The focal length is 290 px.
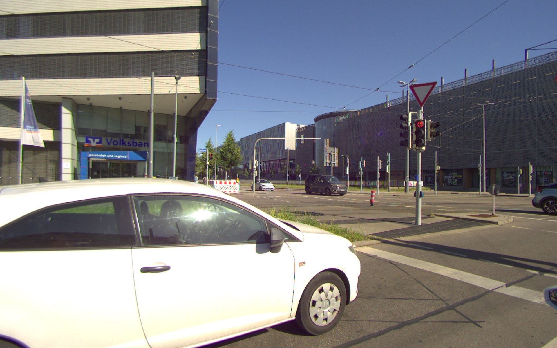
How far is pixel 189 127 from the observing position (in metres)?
31.1

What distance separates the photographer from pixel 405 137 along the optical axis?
356 inches

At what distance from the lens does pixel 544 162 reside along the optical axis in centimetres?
4962

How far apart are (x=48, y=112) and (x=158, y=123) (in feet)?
36.3

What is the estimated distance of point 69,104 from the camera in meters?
26.8

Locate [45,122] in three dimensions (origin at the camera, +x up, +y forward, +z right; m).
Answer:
(5.02, 28.06, -23.14)

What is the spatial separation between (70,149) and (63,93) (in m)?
4.93

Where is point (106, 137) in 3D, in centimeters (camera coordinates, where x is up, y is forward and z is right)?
(386, 3002, -1831)

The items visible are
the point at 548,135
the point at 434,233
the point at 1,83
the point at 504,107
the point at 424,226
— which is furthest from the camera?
the point at 504,107

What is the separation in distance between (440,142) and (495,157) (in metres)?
12.0

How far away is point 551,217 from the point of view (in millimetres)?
10757

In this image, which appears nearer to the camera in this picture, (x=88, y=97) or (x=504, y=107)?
(x=88, y=97)

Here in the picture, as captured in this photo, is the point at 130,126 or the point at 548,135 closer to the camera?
the point at 130,126

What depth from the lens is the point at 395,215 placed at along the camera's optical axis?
10.5 meters

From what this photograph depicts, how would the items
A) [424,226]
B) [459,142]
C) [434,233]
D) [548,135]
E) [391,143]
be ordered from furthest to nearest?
1. [391,143]
2. [459,142]
3. [548,135]
4. [424,226]
5. [434,233]

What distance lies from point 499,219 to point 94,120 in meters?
34.1

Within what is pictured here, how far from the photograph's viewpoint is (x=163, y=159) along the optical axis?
3708cm

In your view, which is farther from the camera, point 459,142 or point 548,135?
point 459,142

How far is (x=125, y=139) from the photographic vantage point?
30833mm

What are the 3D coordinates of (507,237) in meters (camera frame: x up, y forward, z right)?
(-1.47, 7.19, 5.71)

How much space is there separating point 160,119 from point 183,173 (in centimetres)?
647

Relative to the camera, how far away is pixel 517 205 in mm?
15423

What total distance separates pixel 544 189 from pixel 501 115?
64.9m
